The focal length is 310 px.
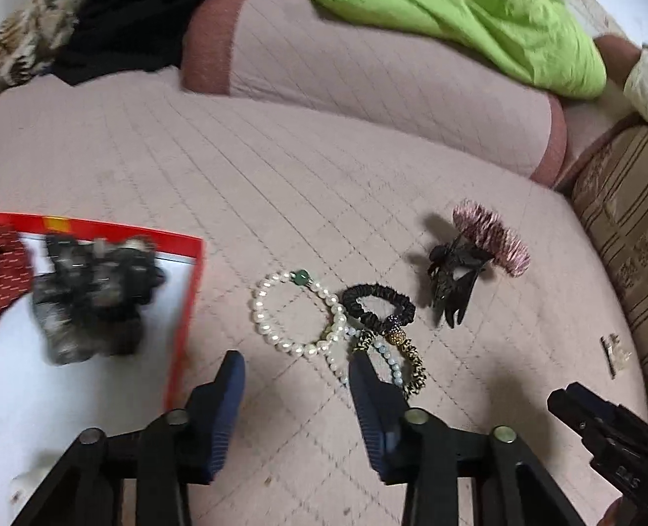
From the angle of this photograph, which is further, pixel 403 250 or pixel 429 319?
pixel 403 250

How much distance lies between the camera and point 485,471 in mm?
57

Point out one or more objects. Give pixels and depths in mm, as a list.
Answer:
- pink quilted mattress [300, 187]: 300 mm
- pink bolster [349, 73]: 417 mm

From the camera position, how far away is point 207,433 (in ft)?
0.219

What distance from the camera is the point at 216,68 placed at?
0.396 m

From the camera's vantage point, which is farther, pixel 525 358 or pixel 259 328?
pixel 525 358

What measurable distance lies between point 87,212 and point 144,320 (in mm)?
139

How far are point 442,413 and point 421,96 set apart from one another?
1.529 ft

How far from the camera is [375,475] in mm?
160

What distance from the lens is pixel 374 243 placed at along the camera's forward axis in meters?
0.281

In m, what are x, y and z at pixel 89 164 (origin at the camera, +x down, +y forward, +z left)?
(-0.117, 0.254, 0.258)

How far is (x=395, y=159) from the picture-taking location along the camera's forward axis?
1.264 feet

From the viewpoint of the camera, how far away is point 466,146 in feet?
1.636

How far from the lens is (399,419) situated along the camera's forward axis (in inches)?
2.93

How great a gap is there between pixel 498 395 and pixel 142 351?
28.4 cm

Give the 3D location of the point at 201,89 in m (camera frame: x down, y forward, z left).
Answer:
(-0.293, 0.418, 0.197)

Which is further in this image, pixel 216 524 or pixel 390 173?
pixel 390 173

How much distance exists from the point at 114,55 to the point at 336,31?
40.3cm
